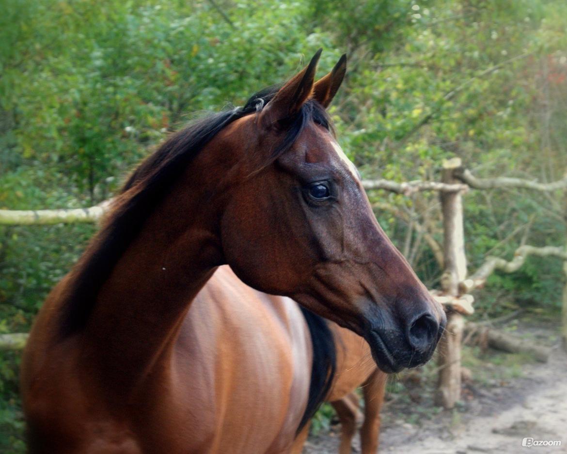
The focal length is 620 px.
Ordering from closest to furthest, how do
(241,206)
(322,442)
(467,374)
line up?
(241,206) < (322,442) < (467,374)

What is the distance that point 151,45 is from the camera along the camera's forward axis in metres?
4.34

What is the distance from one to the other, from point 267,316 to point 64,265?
1966mm

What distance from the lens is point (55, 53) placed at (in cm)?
364

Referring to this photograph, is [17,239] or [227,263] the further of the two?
[17,239]

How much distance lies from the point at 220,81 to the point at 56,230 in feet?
4.93

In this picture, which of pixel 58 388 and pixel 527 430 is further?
pixel 527 430

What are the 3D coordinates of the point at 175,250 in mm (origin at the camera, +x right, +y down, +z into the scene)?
(-303, 67, 1728)

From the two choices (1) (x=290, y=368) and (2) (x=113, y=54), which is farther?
(2) (x=113, y=54)

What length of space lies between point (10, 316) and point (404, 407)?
3.28 meters

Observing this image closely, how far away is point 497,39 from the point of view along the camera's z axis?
24.9 feet

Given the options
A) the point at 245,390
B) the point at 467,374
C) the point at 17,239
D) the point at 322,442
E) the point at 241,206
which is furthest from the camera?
the point at 467,374

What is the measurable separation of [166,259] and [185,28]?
3102 millimetres

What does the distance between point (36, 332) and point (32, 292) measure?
1939 millimetres

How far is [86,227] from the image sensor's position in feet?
13.2

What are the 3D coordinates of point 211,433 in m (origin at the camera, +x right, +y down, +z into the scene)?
(-0.22, 0.63, 1.89)

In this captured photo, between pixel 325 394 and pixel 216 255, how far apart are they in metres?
1.53

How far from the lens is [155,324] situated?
173 centimetres

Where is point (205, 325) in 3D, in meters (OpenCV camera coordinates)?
(-0.26, 0.33, 2.05)

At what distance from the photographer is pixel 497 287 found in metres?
7.85

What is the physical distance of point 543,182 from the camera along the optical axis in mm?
8914

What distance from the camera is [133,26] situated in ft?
13.9

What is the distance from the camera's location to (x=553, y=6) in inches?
267
